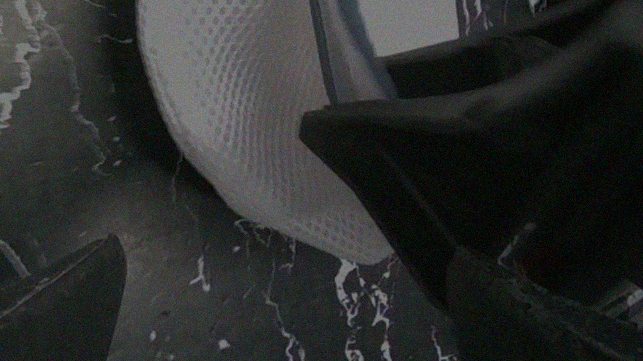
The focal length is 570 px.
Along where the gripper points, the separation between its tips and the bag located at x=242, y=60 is 7 cm.
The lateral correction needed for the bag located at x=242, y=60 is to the left.
